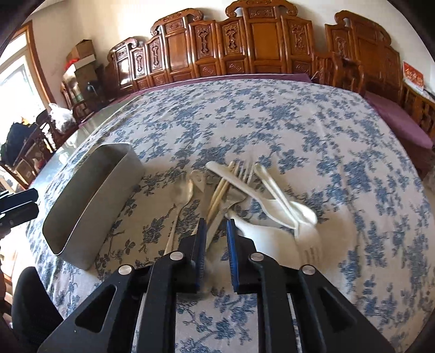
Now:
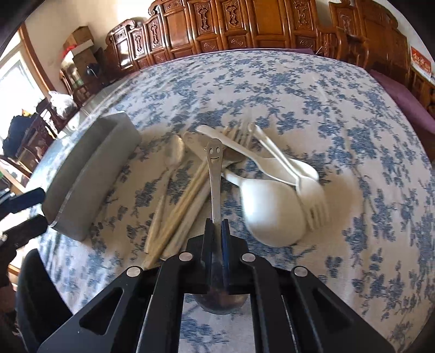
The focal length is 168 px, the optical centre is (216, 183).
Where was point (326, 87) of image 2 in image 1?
[324, 120]
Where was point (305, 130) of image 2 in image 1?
[304, 168]
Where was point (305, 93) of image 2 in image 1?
[304, 128]
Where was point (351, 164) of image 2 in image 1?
[347, 200]
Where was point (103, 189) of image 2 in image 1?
[109, 221]
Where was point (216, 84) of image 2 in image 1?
[217, 117]
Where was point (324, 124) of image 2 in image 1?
[322, 161]
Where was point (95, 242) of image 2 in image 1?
[101, 273]
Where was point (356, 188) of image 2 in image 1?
[351, 222]
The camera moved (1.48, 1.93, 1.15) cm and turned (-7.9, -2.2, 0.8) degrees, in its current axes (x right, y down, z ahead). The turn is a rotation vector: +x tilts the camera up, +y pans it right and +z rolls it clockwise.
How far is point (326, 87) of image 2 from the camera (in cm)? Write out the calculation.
Match in image 1: (324, 120)
Lens distortion: too large to triangulate
Depth ~ 24.2 cm
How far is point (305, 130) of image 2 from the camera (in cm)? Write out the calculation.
Match in image 1: (304, 168)
Lens distortion: too large to triangulate
Depth ~ 18.8 cm
